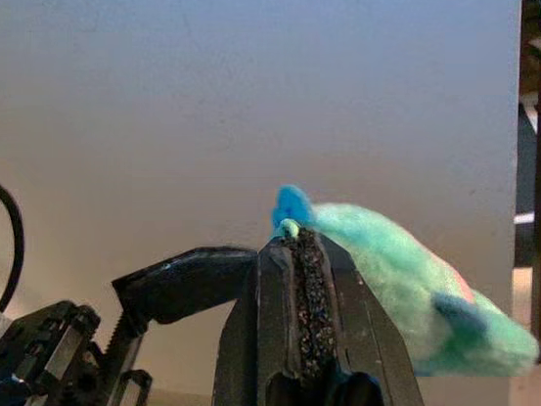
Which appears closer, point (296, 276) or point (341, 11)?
point (296, 276)

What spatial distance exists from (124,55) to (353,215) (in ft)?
1.229

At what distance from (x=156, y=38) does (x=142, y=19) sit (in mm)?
22

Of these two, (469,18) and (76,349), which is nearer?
(76,349)

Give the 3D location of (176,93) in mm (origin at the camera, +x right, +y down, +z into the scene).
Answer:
(-100, -117, 417)

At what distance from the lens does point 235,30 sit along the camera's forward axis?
0.366m

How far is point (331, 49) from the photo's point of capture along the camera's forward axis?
0.350m

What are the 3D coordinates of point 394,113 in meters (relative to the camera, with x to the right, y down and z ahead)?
(0.113, -0.081, 0.364)

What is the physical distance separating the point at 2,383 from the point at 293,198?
0.101 metres

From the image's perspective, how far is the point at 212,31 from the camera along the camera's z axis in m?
0.373

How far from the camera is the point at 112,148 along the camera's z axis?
0.481m

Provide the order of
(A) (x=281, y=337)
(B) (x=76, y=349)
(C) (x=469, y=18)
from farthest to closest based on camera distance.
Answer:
(C) (x=469, y=18), (B) (x=76, y=349), (A) (x=281, y=337)

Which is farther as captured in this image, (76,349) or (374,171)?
(374,171)

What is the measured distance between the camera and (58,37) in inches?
16.81

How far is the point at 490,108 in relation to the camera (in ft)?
1.115

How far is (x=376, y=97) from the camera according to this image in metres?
0.361

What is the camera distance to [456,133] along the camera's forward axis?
358mm

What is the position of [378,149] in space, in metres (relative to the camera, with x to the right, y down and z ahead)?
(0.103, -0.052, 0.385)

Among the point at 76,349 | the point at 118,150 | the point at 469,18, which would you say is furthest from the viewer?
the point at 118,150

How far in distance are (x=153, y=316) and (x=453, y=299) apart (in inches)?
4.08

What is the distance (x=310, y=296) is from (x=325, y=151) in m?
0.332

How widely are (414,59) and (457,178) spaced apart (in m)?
0.120

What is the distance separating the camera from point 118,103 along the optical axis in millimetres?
446
